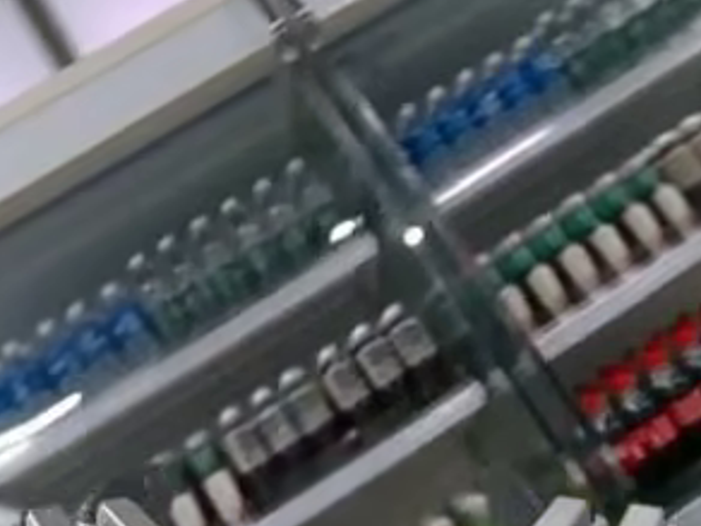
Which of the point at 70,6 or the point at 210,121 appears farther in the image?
the point at 70,6

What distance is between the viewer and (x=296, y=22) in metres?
1.450

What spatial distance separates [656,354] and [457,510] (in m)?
0.448

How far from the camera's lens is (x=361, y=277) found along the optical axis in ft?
5.103

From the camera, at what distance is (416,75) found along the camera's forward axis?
1771 mm

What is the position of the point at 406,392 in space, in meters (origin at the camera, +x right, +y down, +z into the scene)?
(0.099, 0.238, 1.457)

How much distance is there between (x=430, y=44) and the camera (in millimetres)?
1735

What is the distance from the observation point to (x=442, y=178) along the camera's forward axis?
5.124 feet

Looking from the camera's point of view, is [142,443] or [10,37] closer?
[142,443]

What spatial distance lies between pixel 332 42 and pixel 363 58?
11.5 cm

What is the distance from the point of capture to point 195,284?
149.1 centimetres

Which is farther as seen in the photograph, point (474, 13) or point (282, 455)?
point (474, 13)

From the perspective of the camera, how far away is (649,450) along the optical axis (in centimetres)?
137.7

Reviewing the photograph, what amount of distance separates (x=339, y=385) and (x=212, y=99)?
0.579 m

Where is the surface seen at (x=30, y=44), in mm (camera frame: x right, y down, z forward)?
(-1009, -685, 2423)

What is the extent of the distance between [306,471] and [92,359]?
451 mm

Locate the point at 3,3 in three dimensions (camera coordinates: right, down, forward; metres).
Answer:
(-1.114, -0.830, 2.468)

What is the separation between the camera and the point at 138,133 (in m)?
1.434

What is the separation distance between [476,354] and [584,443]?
22.0 centimetres

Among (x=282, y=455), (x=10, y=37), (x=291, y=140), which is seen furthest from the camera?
(x=10, y=37)

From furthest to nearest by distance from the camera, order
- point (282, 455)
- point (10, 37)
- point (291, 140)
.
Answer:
point (10, 37) → point (291, 140) → point (282, 455)

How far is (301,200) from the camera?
5.173 ft

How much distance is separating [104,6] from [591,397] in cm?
189.6
